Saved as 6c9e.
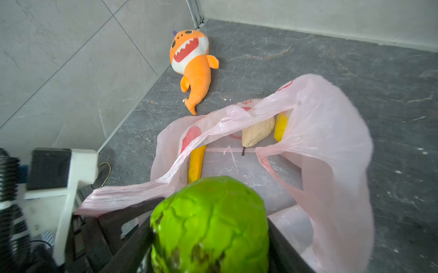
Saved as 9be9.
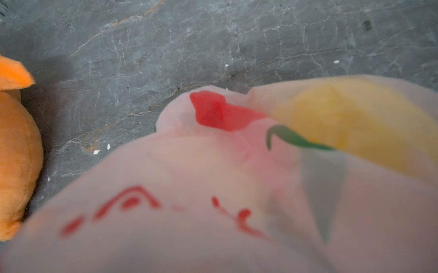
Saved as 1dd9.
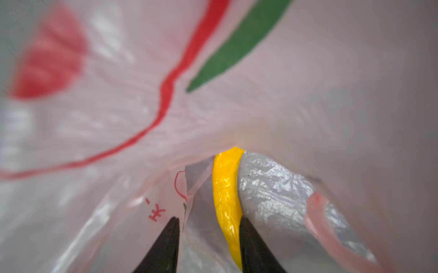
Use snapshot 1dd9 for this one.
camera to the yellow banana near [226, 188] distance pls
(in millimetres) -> 162
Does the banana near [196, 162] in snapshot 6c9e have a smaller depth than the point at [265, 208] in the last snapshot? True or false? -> false
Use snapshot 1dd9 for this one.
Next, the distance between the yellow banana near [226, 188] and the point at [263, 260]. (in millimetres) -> 99
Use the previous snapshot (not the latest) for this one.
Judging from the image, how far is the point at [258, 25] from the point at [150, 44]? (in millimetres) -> 115
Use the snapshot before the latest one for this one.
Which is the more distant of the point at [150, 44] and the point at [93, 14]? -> point at [93, 14]
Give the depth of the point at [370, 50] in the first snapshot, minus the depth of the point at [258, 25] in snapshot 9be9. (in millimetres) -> 203
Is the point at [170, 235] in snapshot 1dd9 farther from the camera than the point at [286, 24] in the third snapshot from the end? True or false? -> false
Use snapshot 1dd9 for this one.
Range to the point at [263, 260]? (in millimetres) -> 63
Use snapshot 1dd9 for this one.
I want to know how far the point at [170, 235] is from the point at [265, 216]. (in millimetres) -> 143
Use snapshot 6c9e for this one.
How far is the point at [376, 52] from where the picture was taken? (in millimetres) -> 342
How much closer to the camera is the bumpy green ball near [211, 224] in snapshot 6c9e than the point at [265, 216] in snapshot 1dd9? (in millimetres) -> 112
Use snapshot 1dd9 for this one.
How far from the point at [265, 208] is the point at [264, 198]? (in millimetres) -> 11
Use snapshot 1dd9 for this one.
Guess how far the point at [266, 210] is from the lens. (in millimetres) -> 175
